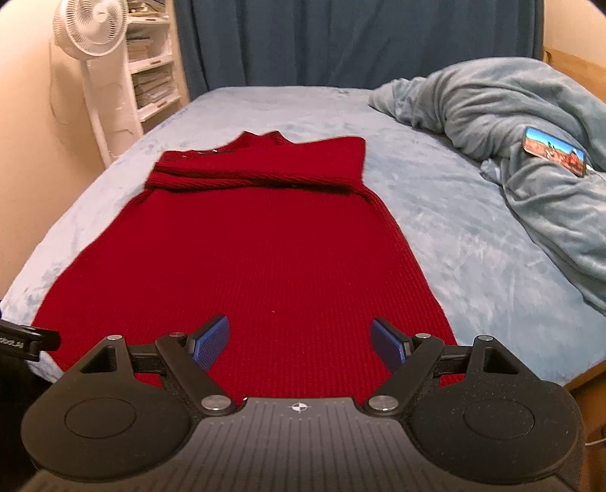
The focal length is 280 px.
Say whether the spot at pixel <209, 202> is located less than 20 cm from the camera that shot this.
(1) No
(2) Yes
(1)
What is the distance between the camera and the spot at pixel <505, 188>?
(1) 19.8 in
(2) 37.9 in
(1)
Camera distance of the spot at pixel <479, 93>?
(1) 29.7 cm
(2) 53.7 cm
(2)
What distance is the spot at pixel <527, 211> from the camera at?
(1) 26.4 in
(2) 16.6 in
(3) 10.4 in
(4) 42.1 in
(2)
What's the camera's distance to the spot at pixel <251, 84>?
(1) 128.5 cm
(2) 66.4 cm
(1)
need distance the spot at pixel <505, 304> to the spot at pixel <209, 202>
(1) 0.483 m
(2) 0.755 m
(1)
